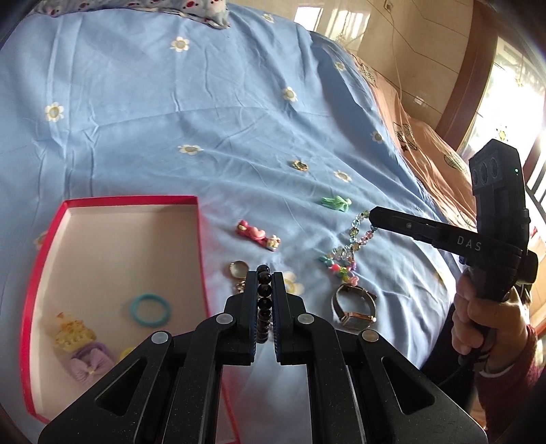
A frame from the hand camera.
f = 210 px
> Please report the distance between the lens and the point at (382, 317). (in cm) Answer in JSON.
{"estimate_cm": 21.5}
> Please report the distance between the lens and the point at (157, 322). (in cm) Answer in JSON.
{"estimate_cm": 17.0}
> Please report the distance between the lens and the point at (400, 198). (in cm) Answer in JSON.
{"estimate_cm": 52.5}
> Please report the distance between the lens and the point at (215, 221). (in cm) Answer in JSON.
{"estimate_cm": 28.1}
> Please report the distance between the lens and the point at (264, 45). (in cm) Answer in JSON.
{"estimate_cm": 43.0}
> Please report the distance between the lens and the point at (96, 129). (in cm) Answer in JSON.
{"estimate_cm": 29.2}
